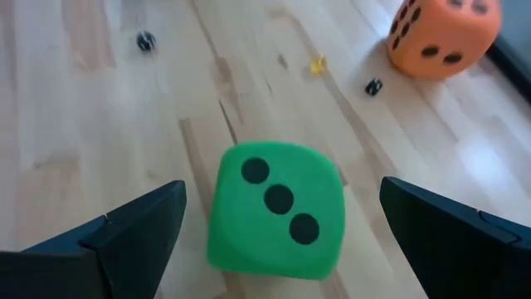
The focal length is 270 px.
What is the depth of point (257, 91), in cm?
28.5
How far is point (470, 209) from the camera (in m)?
0.076
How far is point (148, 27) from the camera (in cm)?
30.4
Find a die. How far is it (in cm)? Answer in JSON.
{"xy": [278, 208], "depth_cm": 15.3}
